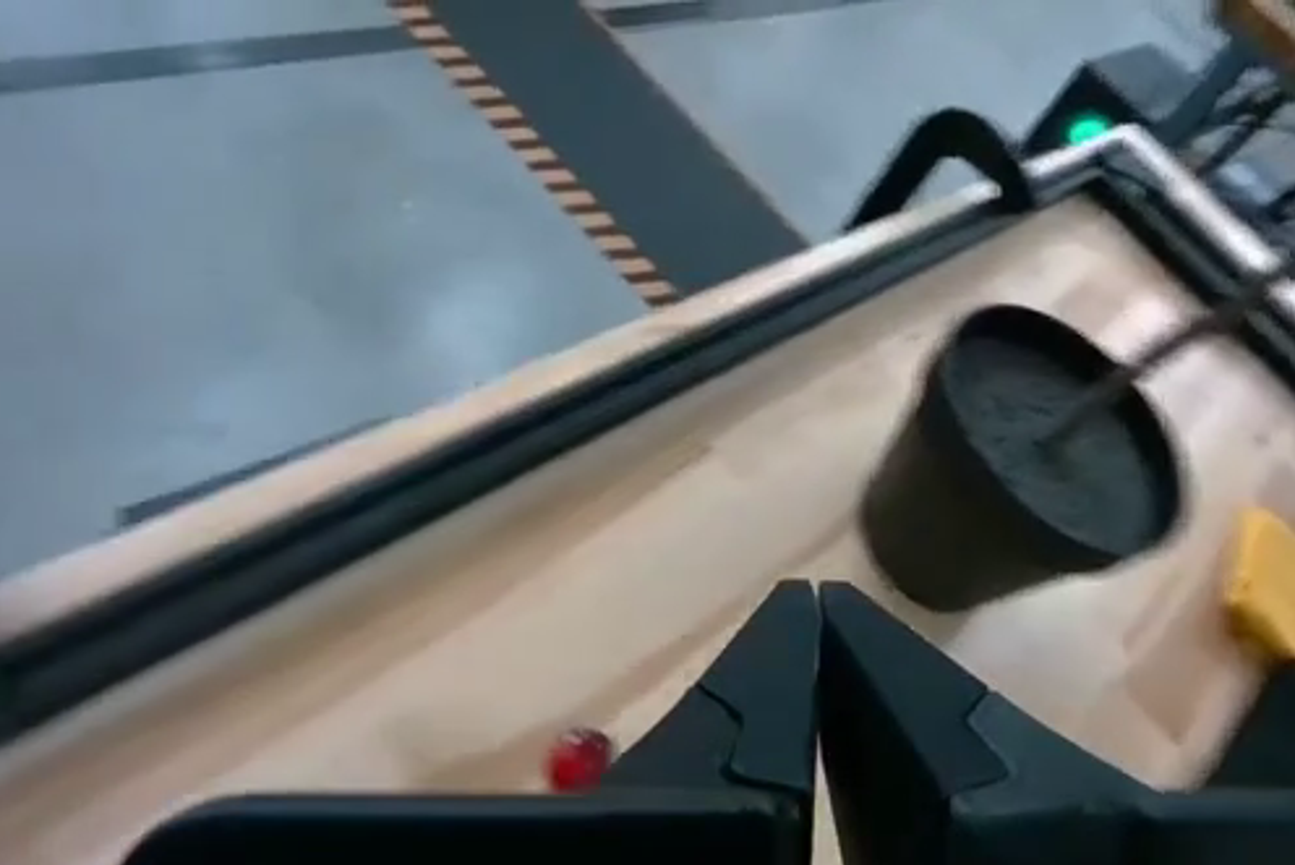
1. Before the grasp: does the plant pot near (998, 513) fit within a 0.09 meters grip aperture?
No.
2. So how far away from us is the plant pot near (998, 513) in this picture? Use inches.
Around 12.4 inches.
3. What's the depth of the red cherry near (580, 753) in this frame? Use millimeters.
Around 278 millimeters.
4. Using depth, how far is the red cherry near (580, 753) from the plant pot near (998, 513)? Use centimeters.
Around 17.2 centimeters.
